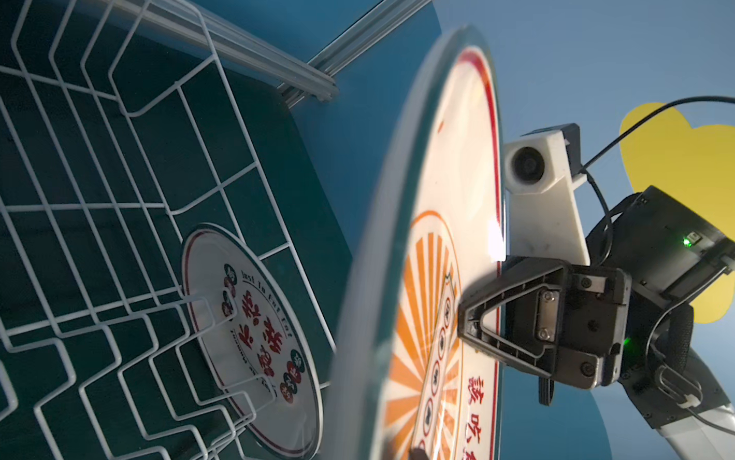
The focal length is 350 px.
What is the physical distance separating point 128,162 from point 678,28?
0.762 meters

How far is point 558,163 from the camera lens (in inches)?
8.02

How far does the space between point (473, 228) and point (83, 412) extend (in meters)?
0.291

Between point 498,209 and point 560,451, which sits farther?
point 560,451

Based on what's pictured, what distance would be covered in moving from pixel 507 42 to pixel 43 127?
2.089ft

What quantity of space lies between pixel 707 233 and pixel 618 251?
0.050 m

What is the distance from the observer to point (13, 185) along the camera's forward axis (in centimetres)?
26.0

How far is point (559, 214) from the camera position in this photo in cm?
21.1

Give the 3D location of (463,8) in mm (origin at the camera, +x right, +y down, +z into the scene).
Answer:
(167, -354, 636)

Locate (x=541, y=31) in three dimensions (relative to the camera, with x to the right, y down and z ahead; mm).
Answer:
(291, -304, 604)

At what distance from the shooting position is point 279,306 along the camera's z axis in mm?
231

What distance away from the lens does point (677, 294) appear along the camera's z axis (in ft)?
0.766

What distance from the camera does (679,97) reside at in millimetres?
555

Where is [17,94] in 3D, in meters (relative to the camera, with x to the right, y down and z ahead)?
(-0.270, -0.097, 0.288)

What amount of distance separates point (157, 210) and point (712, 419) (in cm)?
51.3

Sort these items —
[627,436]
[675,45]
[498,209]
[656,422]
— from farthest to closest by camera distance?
1. [627,436]
2. [675,45]
3. [656,422]
4. [498,209]

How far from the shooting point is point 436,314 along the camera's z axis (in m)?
0.123

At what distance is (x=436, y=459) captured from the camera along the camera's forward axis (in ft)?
0.415

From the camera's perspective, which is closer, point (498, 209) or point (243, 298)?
point (498, 209)

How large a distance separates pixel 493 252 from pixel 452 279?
2.38 inches

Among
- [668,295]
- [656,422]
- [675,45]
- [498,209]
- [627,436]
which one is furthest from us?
[627,436]

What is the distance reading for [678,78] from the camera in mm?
552
